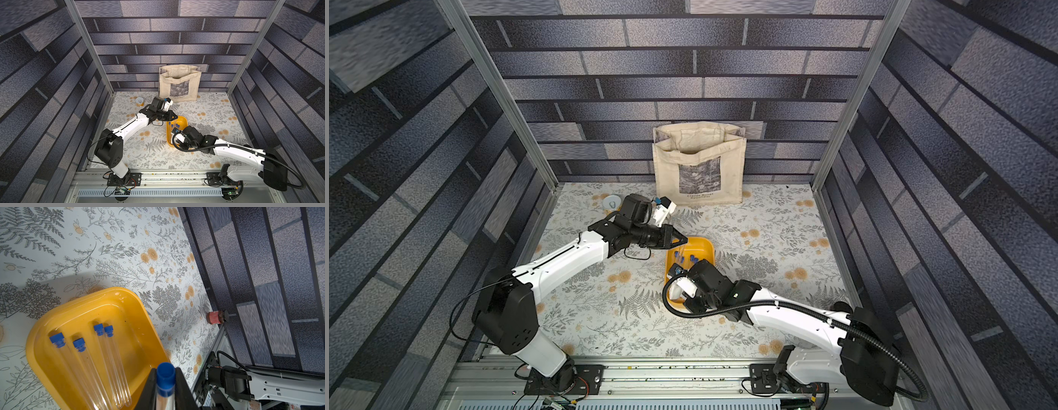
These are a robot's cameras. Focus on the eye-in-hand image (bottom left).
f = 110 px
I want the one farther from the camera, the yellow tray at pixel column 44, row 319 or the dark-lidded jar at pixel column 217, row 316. The dark-lidded jar, by depth.
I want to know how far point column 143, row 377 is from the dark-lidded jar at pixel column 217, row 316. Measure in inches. Roughly 15.2 in.
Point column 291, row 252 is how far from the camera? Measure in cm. I'd estimate 41.2 cm.
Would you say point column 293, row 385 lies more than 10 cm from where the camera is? yes
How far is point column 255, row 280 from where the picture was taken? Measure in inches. That's 19.9 in.
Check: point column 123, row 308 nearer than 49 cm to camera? yes
